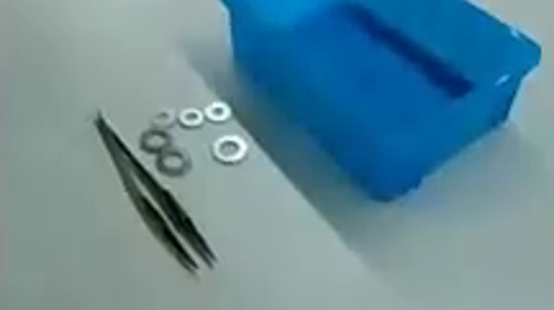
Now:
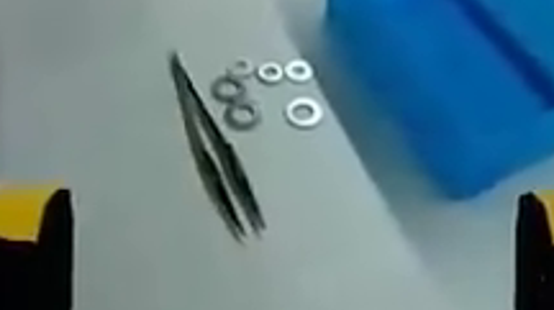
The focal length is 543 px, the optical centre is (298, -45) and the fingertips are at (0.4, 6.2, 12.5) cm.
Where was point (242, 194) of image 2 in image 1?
[188, 232]
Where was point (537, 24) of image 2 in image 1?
[434, 26]
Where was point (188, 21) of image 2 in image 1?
[105, 83]
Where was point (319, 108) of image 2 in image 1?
[243, 143]
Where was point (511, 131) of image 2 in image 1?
[426, 129]
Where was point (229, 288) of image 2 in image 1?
out of view
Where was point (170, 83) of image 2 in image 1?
[100, 143]
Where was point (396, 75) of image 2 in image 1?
[307, 98]
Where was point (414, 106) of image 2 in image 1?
[329, 123]
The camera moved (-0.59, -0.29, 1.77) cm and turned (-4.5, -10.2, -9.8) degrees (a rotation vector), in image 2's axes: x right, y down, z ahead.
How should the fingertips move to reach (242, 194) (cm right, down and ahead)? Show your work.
Same point in image 1: (188, 232)
Lens distortion: too large to triangulate
Depth ≈ 23.3 cm
Right of the camera ≈ -2.6 cm
Down from the camera ≈ 11.1 cm
From the fingertips = (right, down, depth) - fingertips = (-2.6, 11.1, 23.3) - (0.4, 6.2, 12.5) = (-3.0, 4.9, 10.8) cm
Between the fingers? no
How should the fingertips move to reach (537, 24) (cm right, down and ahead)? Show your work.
Same point in image 1: (434, 26)
Lens distortion: too large to triangulate
Depth ≈ 31.0 cm
Right of the camera ≈ 14.7 cm
Down from the camera ≈ 4.3 cm
From the fingertips = (right, down, depth) - fingertips = (14.7, 4.3, 31.0) - (0.4, 6.2, 12.5) = (14.3, -1.9, 18.5) cm
Between the fingers? no
